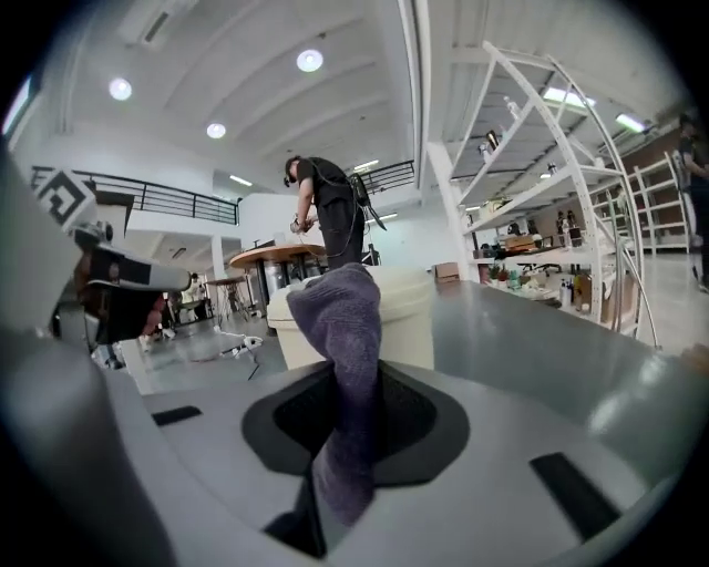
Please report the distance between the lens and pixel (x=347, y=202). 118.3 cm
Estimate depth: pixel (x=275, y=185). 649.2 cm
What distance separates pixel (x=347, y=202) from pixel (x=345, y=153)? 677.8 cm
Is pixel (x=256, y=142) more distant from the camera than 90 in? yes
